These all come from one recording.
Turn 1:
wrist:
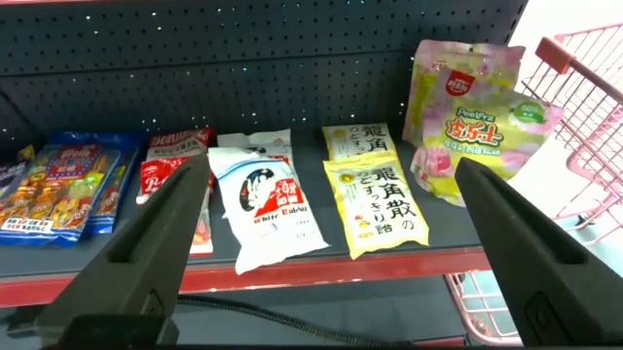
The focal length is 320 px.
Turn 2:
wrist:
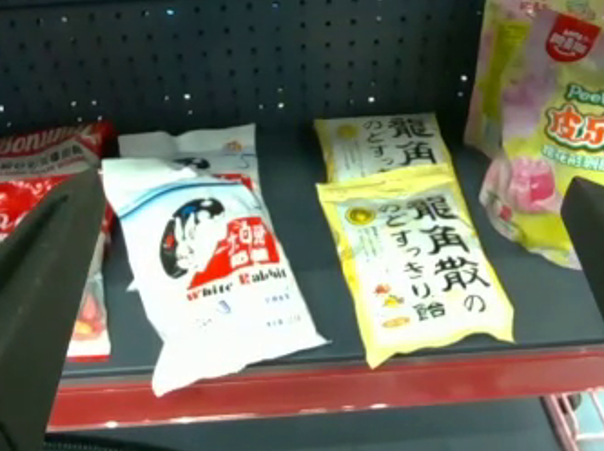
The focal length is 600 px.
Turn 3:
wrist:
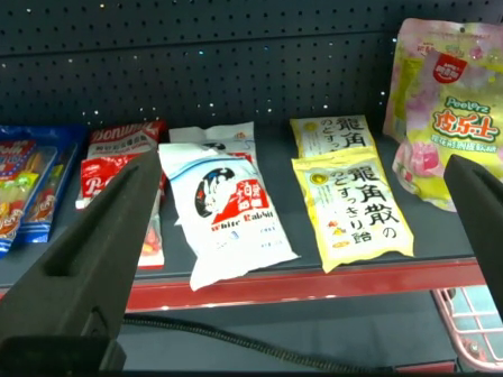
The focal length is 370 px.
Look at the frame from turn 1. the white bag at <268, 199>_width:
4.5 inches
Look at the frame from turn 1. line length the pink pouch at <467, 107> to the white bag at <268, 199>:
12.1 inches
